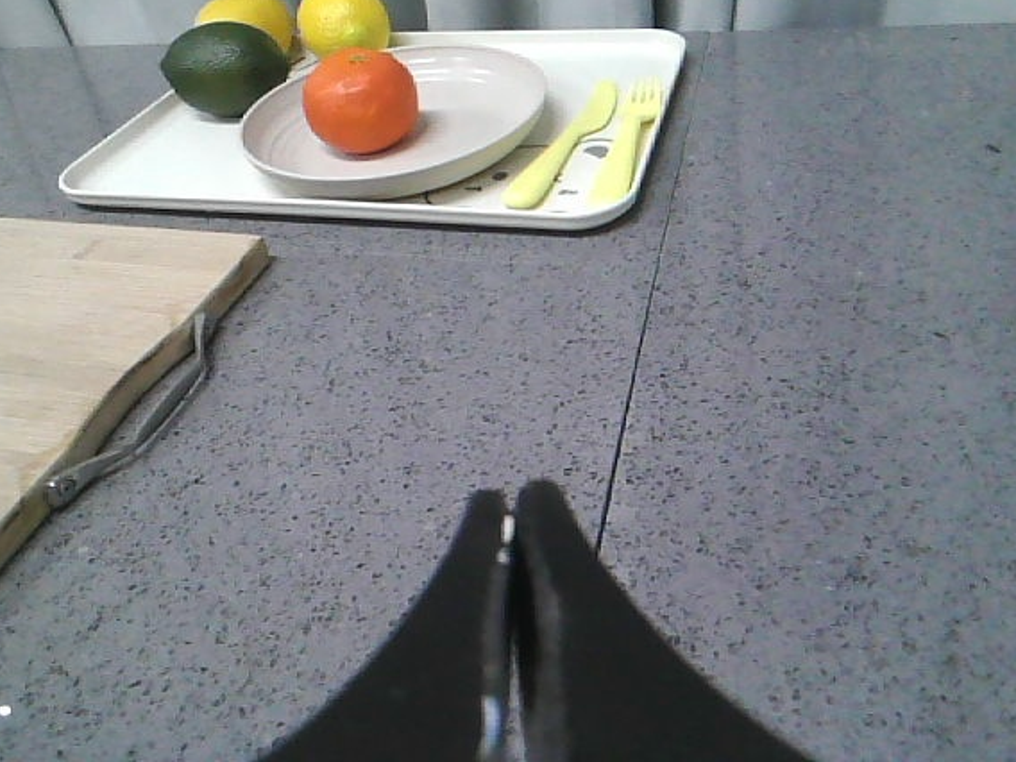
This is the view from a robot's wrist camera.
Q: Would the orange at x=362, y=101 go between two walls 100 millimeters apart?
A: Yes.
Q: How much is the distance from the plate at x=482, y=92 to the orange at x=362, y=101?
A: 112 millimeters.
